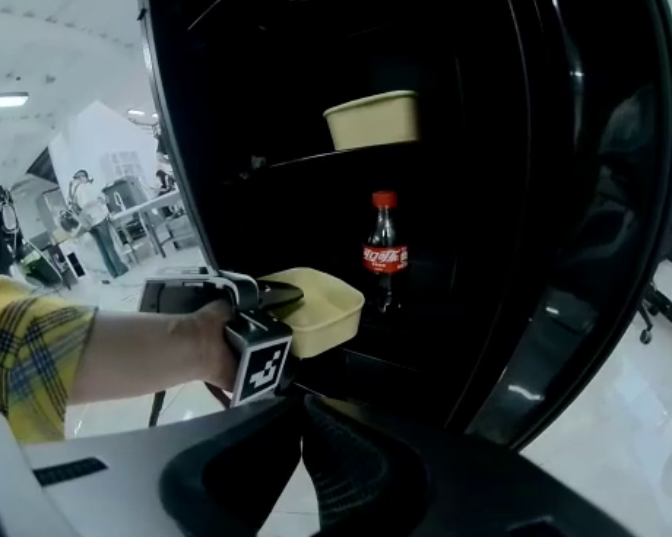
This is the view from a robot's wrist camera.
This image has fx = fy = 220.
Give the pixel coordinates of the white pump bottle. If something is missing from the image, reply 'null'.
null

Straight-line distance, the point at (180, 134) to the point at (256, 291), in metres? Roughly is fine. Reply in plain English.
Close to 0.21 m.

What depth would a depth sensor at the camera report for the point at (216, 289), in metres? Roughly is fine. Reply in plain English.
Maybe 0.17 m.

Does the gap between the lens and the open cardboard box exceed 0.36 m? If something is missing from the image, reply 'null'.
null

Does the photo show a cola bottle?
Yes

